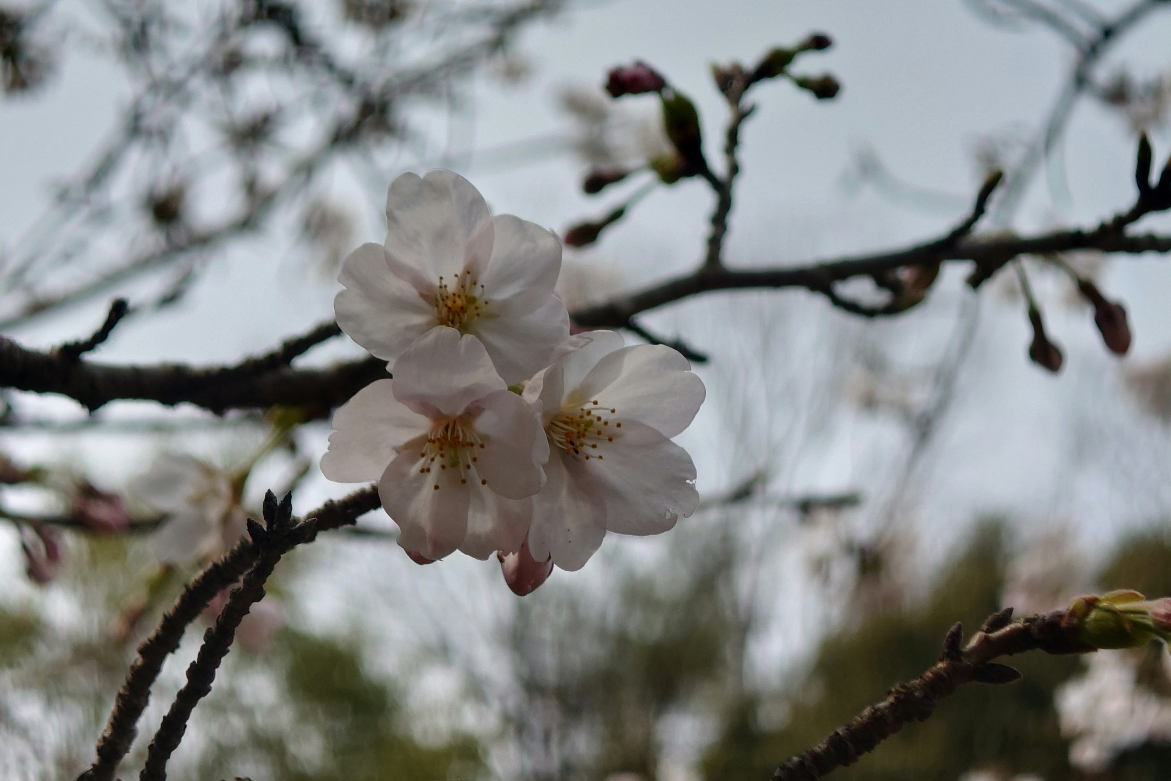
the pink-tinged petal seen at (646, 386) longest visible dimension:
2 cm.
the cherry blossom flower seen at (610, 444) measured length:
4 cm.
